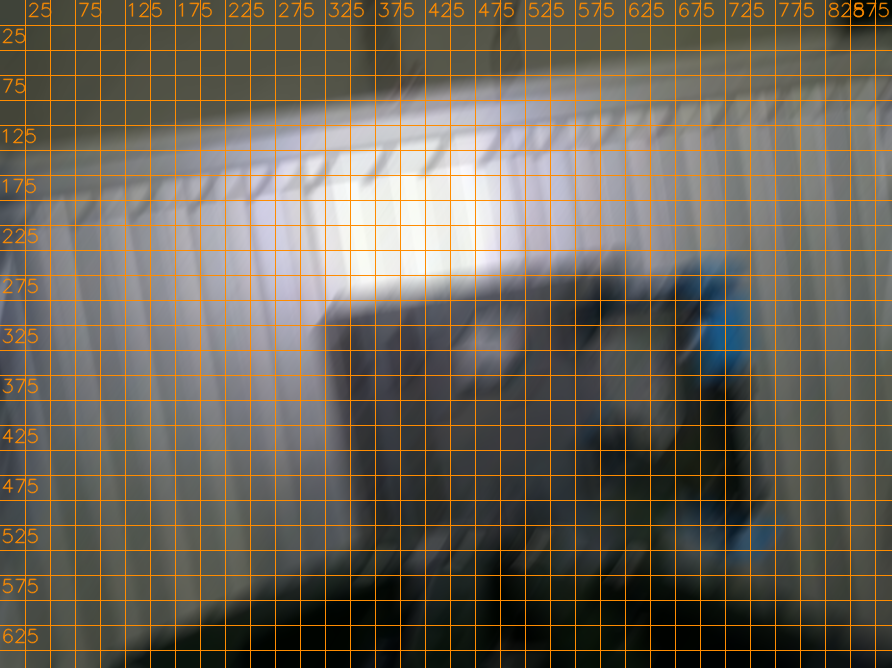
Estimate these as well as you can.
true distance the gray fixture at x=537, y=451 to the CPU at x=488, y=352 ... 3 inches
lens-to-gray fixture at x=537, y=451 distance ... 15 inches
